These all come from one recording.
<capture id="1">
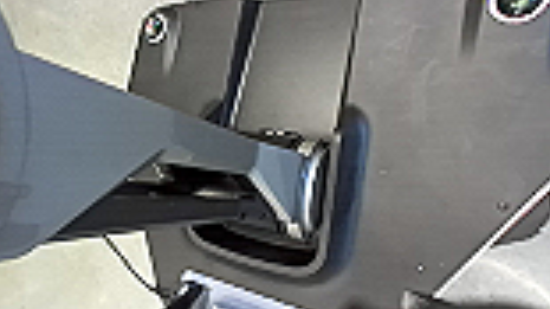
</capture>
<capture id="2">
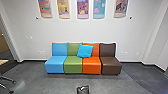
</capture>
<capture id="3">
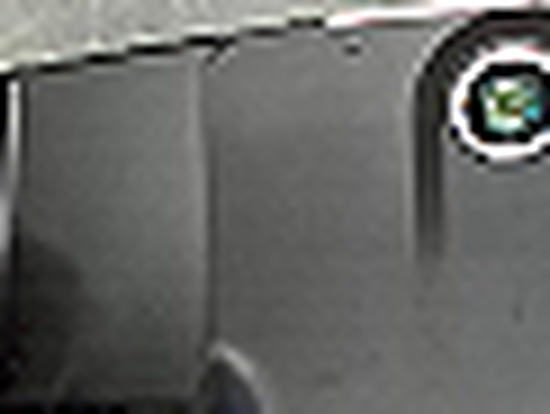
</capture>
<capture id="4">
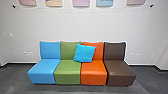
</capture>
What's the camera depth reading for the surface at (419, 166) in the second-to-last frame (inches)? around 17.0 inches
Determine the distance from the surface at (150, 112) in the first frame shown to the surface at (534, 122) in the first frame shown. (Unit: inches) around 14.9 inches
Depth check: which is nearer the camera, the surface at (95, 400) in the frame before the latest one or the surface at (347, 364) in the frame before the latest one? the surface at (347, 364) in the frame before the latest one
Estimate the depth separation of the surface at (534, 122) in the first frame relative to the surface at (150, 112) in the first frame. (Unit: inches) around 6.4 inches
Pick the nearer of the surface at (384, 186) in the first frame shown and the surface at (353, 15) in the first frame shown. the surface at (384, 186) in the first frame shown
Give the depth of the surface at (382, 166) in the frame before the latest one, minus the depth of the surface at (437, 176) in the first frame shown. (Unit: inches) 2.7 inches
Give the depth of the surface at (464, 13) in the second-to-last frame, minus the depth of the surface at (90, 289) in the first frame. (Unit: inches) -22.8 inches
